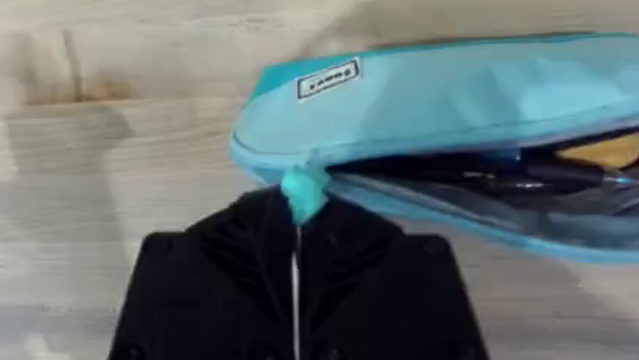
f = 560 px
Determine the distance from point (125, 75) to the light blue bag at (483, 87).
(A) 22 cm
(B) 46 cm

(A) 22 cm

How far off is point (9, 214) from whoever took this picture?
(A) 20 cm
(B) 11 cm
(C) 67 cm
(D) 36 cm

(D) 36 cm

As seen in the photo, which lies farther from the camera: the light blue bag at (483, 87) or point (539, 290)?
(A) point (539, 290)
(B) the light blue bag at (483, 87)

(A) point (539, 290)

How far is point (528, 23) from where the picture was taken?
(A) 22 cm
(B) 30 cm
(C) 15 cm
(D) 11 cm

(B) 30 cm

Give an estimate of the distance between point (172, 217) and point (9, 214).
(A) 24 cm
(B) 12 cm

(B) 12 cm

What is the depth value of point (103, 3)?
(A) 16 cm
(B) 33 cm

(B) 33 cm

Is point (125, 75) less than 60 cm away from where the picture was taken?
(A) Yes
(B) No

(A) Yes

the depth at point (172, 217)?
(A) 35 cm
(B) 50 cm
(C) 24 cm

(A) 35 cm

